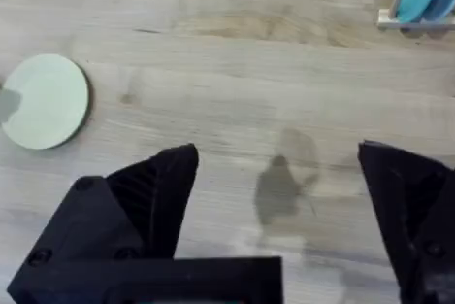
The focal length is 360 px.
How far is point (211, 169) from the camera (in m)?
0.393
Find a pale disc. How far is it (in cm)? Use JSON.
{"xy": [46, 85], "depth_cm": 43.1}
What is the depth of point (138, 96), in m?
0.417
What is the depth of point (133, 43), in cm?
42.8
